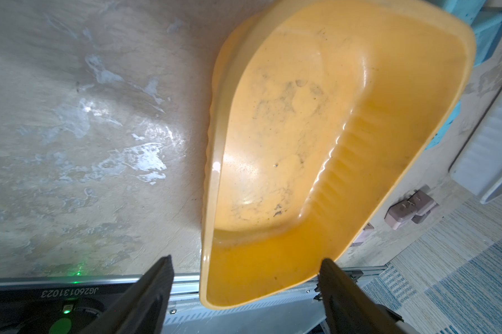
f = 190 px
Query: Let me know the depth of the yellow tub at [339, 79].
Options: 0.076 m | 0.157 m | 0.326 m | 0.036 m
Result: 0.157 m
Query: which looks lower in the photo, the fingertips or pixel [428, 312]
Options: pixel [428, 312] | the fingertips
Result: pixel [428, 312]
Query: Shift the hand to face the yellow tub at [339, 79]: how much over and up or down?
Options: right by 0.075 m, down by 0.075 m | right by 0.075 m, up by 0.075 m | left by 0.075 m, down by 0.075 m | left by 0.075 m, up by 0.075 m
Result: right by 0.075 m, up by 0.075 m
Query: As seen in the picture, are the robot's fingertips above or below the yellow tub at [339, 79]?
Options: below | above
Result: below
